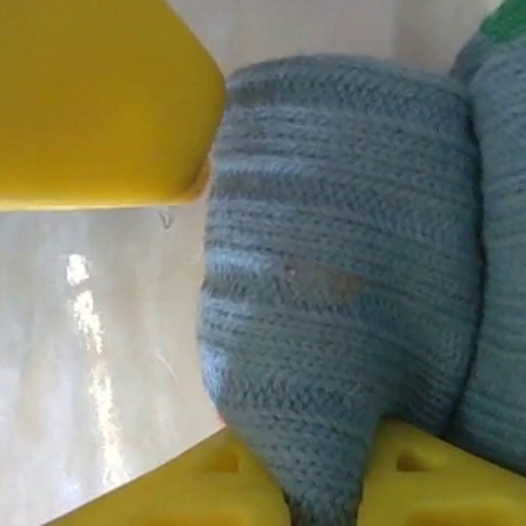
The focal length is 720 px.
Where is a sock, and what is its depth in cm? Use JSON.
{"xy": [343, 283], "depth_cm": 7.8}
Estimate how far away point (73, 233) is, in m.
0.190
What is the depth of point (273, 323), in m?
0.078
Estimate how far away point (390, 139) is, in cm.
8.2
